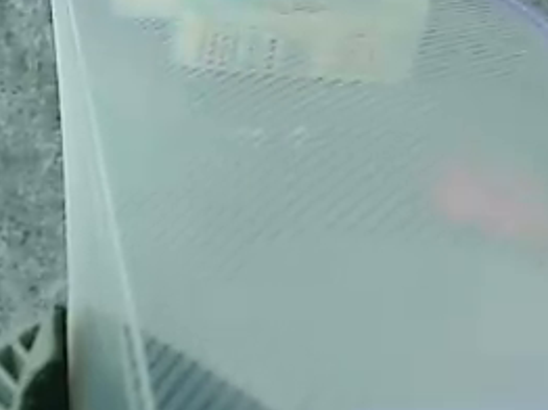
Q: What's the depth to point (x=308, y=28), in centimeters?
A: About 22.2 cm
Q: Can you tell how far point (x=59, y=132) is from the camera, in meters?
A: About 0.222 m
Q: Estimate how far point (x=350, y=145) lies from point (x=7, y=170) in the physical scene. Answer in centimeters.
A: About 8.0 cm
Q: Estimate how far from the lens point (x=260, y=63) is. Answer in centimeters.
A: About 21.7 cm
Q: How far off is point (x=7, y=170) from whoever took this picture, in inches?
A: About 8.7 in
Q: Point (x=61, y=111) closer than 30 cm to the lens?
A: Yes
